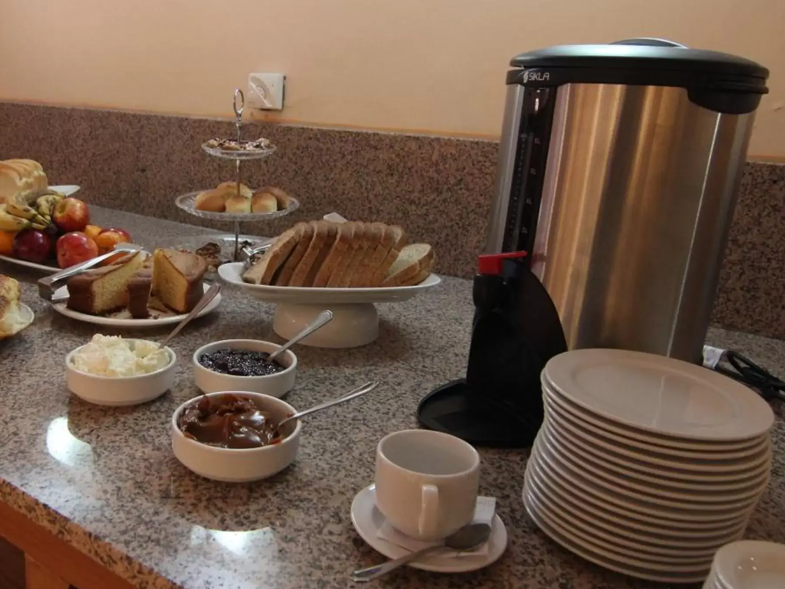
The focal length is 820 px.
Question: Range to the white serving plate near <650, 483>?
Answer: approx. 63.1 centimeters

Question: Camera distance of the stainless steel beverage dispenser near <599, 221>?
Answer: approx. 81.9 centimeters

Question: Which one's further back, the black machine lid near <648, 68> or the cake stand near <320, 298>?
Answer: the cake stand

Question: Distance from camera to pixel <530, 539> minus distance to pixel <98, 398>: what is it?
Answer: approx. -20.5 centimeters

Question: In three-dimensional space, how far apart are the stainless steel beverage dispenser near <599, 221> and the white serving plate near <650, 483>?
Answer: approx. 28.9 centimeters

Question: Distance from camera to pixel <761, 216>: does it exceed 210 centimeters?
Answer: no

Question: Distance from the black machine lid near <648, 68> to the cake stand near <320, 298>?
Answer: approx. 46.7 centimeters

